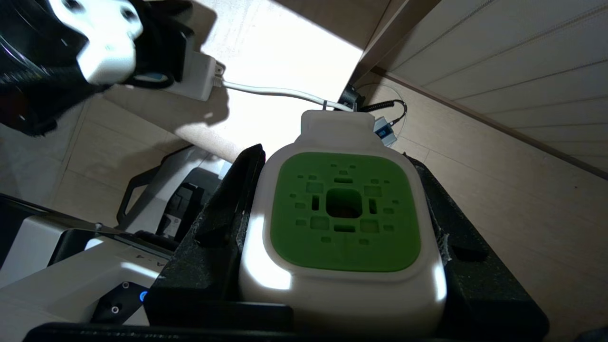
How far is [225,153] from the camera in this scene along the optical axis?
399mm

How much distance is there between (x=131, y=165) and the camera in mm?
1122

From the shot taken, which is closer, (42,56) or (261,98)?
(42,56)

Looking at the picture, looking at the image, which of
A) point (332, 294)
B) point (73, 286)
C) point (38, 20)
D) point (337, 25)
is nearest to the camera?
point (332, 294)

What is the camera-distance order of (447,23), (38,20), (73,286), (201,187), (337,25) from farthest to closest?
(201,187), (447,23), (337,25), (73,286), (38,20)

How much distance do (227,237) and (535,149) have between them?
4.538ft

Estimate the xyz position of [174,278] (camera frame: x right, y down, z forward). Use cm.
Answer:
(-2.9, 2.3, 6.7)

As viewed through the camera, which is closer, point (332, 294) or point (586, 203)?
point (332, 294)

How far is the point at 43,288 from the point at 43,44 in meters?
0.23

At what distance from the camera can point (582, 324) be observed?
3.919ft

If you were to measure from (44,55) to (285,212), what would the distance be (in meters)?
0.22

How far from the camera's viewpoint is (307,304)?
2.55 inches

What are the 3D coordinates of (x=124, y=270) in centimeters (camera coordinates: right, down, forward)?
(-23.1, 12.3, 39.3)

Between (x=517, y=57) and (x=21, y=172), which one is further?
(x=21, y=172)

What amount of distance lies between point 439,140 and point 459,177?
0.16 metres

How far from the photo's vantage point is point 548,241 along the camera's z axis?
1.18 metres

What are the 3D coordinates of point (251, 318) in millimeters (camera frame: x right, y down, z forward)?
(-11, 28, 60)

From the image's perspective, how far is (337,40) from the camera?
15.31 inches

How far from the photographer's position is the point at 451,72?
85.2 cm

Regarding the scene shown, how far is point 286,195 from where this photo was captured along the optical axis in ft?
0.26

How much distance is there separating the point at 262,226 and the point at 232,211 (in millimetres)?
14

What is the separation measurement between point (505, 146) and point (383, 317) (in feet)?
4.30

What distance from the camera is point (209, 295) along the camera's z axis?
0.06 m
